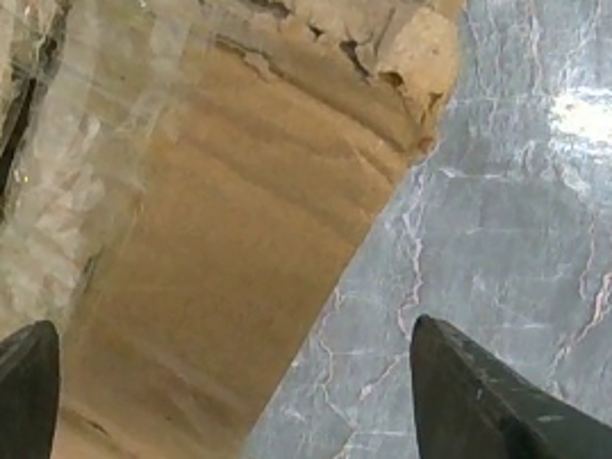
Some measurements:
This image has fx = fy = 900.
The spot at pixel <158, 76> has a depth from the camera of 12.9 centimetres.
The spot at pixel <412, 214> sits 28.0 centimetres from the camera.
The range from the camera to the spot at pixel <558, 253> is 27.9 centimetres.
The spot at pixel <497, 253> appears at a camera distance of 28.2 centimetres.
